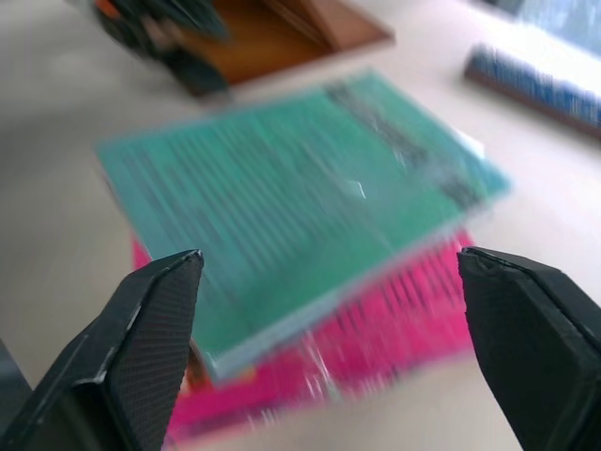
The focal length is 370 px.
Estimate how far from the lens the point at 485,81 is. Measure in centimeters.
43.4 cm
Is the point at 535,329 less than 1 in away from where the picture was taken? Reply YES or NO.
NO
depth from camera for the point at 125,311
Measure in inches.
2.6 in
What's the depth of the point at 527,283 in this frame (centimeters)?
7.2 cm
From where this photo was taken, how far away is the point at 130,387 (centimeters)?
6.0 cm
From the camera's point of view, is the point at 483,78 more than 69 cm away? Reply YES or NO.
NO
